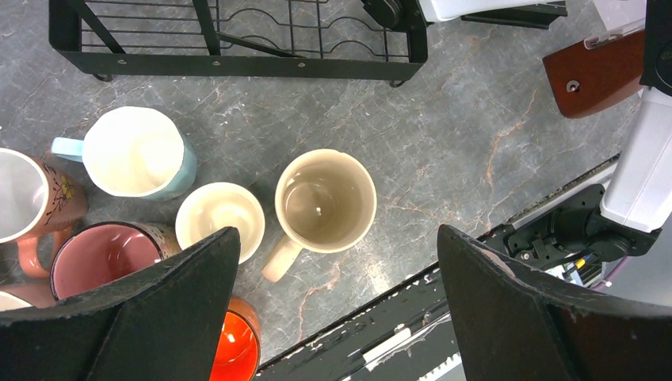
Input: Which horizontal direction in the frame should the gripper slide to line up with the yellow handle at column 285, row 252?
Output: left
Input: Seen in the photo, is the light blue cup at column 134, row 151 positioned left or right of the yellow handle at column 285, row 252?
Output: left
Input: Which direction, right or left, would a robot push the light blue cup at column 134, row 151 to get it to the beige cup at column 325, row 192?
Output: right
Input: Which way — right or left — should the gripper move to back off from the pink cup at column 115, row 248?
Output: right
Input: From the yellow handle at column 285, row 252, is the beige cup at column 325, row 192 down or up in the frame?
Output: up
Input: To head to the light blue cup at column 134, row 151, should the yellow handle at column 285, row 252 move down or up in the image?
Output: up
